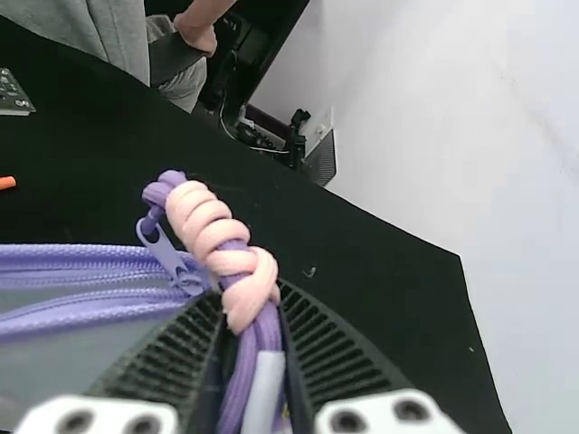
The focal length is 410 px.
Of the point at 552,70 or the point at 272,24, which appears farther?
the point at 272,24

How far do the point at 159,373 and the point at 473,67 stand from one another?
108.7cm

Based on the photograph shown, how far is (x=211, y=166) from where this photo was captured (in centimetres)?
51.4

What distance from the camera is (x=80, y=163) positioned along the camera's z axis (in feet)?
1.38

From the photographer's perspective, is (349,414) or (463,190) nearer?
(349,414)

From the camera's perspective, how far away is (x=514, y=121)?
811mm

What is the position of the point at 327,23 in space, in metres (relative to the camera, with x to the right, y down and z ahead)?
(0.180, -0.777, 1.692)

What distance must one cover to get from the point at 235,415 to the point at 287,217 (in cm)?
43.2

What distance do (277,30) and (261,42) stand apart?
0.09 meters

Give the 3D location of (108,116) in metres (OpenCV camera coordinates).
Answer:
(-0.203, -0.112, 0.478)

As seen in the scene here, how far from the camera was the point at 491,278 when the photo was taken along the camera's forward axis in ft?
2.38

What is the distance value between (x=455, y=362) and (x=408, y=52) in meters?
1.04

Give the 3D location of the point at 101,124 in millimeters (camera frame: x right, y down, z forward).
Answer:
(-206, -100, 466)

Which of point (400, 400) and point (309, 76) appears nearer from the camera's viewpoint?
point (400, 400)

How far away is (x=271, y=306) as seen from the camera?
112 millimetres

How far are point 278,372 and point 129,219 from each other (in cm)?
34.1

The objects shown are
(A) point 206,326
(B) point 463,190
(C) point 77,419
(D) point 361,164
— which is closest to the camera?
(C) point 77,419

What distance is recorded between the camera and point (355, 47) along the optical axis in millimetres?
1678

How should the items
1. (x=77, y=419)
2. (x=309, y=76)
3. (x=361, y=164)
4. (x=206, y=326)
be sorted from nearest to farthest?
(x=77, y=419)
(x=206, y=326)
(x=361, y=164)
(x=309, y=76)

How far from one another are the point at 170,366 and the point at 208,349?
0.033 feet

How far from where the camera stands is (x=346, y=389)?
86 mm

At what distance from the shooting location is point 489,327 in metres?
0.69

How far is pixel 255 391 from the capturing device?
102 mm
